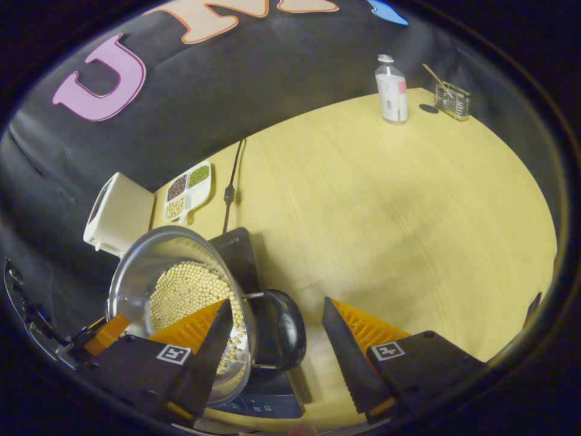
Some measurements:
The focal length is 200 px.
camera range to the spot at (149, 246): 22.0 cm
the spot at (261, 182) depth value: 37.3 cm
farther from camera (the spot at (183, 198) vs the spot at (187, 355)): the spot at (183, 198)
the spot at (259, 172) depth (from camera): 38.8 cm
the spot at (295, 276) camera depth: 26.0 cm
